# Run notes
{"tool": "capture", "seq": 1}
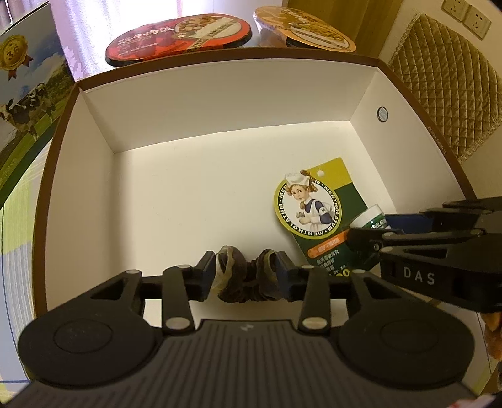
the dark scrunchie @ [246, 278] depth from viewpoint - 0.175 metres.
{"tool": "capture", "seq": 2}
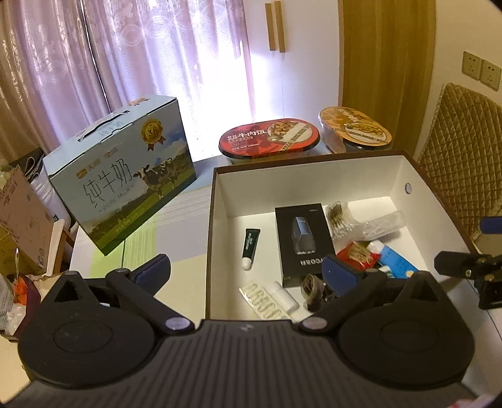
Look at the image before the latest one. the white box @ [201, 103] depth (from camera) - 0.232 metres.
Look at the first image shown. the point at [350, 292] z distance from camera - 0.084 metres.
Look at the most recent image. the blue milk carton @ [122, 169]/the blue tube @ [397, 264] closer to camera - The blue tube.
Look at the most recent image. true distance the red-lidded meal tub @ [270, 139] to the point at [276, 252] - 0.222 metres.
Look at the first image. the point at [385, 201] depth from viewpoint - 0.261 metres.
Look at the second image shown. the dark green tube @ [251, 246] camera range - 0.379 metres.
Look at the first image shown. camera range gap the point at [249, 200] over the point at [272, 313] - 0.051 metres.
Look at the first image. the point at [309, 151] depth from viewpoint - 0.283 metres.
